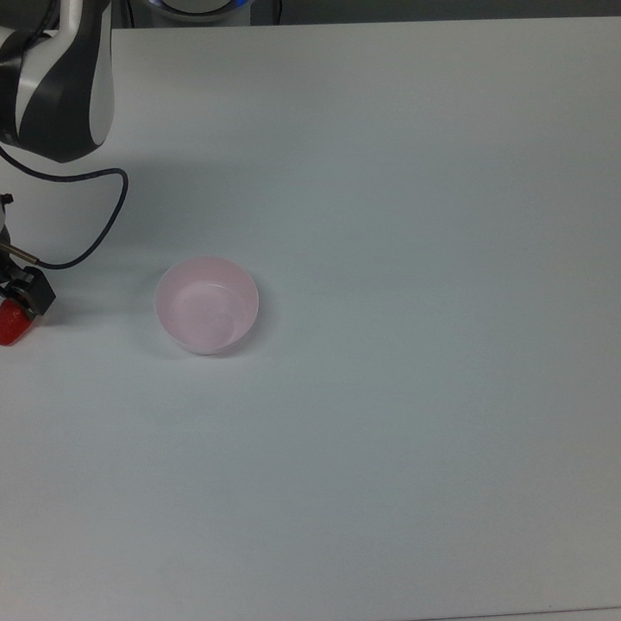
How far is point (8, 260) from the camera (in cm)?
77.9
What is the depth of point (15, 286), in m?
0.818
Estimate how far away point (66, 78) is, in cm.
62.4
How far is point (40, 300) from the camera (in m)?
0.825
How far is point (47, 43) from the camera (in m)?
0.637
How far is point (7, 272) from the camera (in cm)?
78.7
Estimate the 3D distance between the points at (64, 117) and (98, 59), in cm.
6.0
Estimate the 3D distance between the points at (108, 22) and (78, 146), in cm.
10.9
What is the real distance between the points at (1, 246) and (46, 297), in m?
0.093
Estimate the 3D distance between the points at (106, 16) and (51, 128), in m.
0.109
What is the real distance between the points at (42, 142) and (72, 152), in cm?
2.7
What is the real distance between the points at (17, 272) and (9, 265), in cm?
1.1
